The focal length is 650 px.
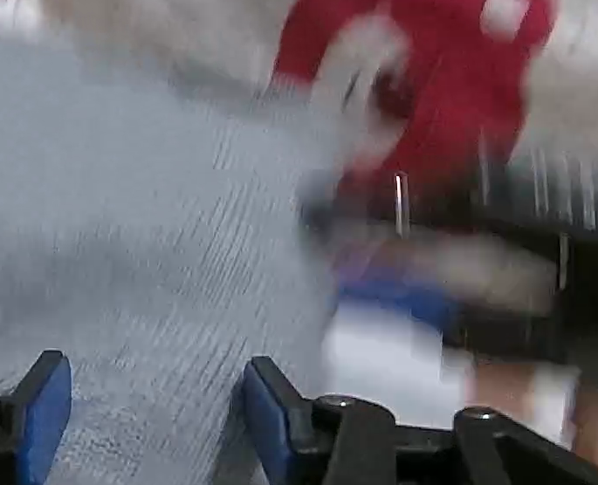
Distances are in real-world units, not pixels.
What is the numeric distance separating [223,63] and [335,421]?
43.6 cm

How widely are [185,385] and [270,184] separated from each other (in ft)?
0.364

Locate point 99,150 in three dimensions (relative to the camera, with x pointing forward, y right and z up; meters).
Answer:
(0.222, -0.071, 0.033)

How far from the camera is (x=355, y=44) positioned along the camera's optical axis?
48.0cm

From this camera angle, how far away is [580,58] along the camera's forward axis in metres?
0.453

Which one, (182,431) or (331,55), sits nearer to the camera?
(182,431)

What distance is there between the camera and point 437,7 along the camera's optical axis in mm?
456

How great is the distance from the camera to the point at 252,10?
18.89 inches

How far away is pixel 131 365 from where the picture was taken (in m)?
0.155

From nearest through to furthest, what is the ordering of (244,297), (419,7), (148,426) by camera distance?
(148,426)
(244,297)
(419,7)

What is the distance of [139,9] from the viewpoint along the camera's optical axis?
1.601 ft

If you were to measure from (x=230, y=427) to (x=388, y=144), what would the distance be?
0.391m

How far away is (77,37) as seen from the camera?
50.4 centimetres

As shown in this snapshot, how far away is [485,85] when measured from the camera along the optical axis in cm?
47.7

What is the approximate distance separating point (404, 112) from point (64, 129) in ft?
1.070

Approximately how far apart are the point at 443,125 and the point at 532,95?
7.6 centimetres

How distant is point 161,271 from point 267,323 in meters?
0.034

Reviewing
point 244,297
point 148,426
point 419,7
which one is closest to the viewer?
point 148,426

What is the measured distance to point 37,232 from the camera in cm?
17.6

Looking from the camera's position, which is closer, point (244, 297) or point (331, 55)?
point (244, 297)

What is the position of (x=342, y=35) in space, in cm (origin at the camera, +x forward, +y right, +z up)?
(47.8, 3.7, 15.6)

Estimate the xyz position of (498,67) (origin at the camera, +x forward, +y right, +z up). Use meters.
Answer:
(0.469, 0.157, 0.129)

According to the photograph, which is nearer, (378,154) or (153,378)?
(153,378)
